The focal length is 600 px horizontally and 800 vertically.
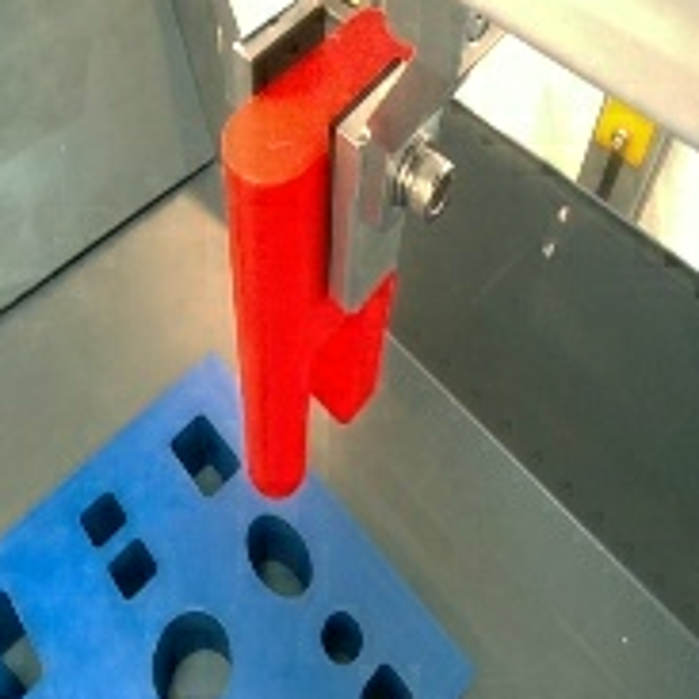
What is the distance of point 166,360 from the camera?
47.3cm

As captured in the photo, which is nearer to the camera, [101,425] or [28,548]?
[28,548]

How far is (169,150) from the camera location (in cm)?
57.1

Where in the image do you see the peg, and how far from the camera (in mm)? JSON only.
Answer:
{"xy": [276, 292], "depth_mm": 135}

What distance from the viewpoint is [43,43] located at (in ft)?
1.64

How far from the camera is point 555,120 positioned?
61.2 centimetres

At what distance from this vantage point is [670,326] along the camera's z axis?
14.36 inches

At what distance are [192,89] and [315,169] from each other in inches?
20.34

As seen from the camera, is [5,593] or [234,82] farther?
[5,593]

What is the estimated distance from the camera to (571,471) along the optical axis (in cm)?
43.3

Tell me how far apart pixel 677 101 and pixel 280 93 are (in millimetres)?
84

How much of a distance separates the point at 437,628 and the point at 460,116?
249 millimetres

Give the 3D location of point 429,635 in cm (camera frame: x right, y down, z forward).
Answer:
(4.4, 12.0, 33.7)

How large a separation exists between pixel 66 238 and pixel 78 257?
0.02 metres

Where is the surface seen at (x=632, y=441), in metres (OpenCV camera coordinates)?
(0.179, 0.044, 0.398)

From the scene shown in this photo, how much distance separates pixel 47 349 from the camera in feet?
1.53

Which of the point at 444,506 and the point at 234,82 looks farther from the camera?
the point at 444,506

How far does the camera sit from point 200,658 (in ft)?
1.18
